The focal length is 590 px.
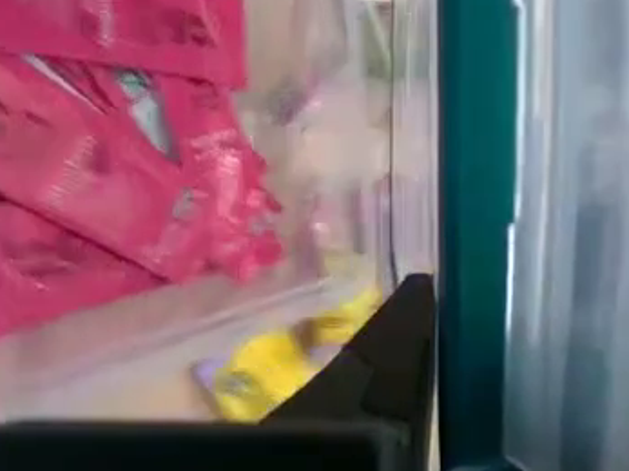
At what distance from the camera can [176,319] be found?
0.289m

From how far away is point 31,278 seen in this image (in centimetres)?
23.8

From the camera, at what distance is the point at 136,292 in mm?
272

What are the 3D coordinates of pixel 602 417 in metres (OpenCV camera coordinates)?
(0.028, 0.018, 0.055)

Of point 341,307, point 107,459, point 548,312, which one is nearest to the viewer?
point 107,459

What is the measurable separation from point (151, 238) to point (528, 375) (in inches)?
8.81

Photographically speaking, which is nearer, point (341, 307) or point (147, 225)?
point (147, 225)

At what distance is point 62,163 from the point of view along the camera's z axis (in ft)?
0.787

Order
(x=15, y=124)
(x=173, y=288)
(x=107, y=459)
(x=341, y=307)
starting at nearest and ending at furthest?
(x=107, y=459)
(x=15, y=124)
(x=173, y=288)
(x=341, y=307)

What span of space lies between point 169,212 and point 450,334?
22.2 cm

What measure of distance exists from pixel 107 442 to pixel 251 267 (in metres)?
0.280

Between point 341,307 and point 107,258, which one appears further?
point 341,307

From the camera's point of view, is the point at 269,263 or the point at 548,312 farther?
the point at 269,263

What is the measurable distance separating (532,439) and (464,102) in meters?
0.040

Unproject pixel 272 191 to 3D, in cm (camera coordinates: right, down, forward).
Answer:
(-2.2, -2.5, 33.9)

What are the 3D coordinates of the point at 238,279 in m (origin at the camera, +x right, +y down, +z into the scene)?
(-0.037, 0.022, 0.316)

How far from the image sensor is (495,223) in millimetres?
64

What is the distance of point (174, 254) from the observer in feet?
0.912

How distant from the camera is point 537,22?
0.057m

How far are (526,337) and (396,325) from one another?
0.80 inches

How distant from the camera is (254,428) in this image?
3.7 centimetres

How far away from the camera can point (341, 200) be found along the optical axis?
38.9 centimetres
